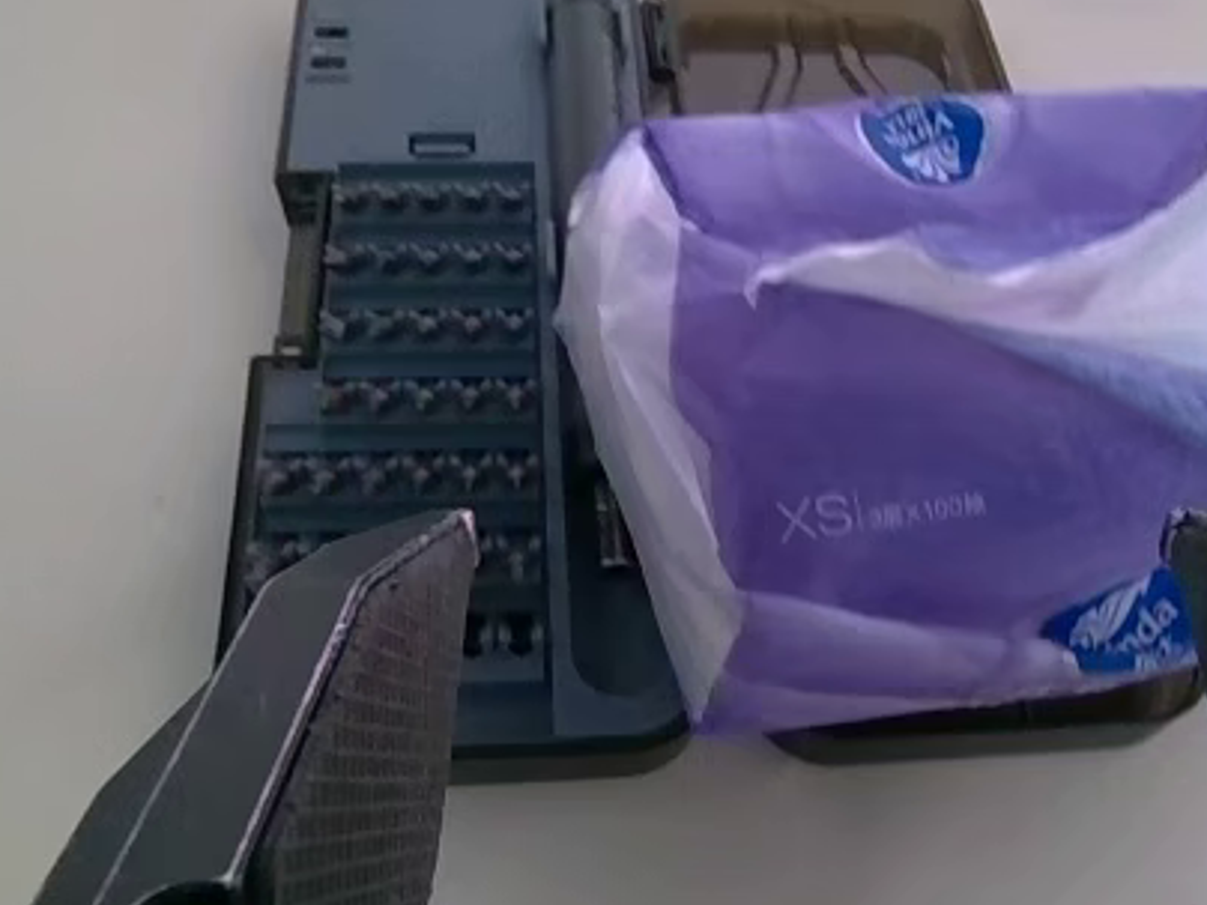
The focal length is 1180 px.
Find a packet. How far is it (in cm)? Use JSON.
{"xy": [996, 410], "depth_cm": 15.1}
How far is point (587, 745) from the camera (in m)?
0.179
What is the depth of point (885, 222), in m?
0.168
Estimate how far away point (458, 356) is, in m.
0.214
